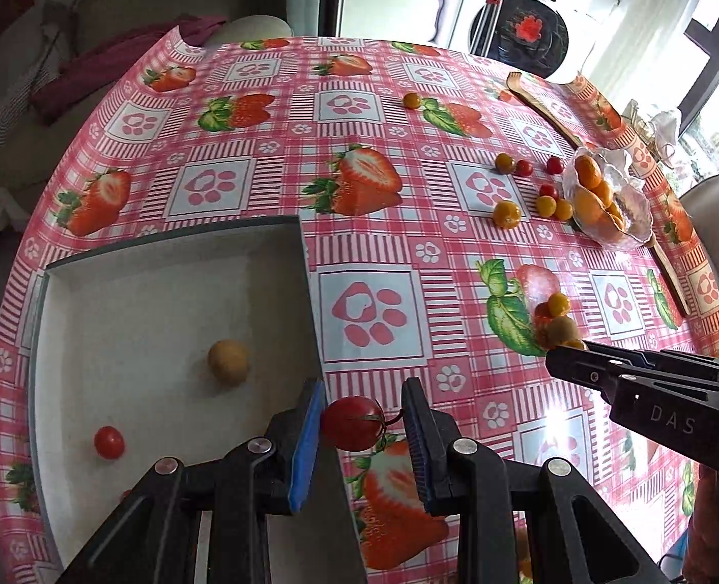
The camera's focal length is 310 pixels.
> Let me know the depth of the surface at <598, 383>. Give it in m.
0.118m
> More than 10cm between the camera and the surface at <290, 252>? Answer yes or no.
yes
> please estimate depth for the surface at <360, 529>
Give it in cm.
14.3cm
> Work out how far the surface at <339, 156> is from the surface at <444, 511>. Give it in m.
0.269m
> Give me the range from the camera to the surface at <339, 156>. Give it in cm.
26.2cm
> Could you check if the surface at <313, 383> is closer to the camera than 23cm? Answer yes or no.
yes
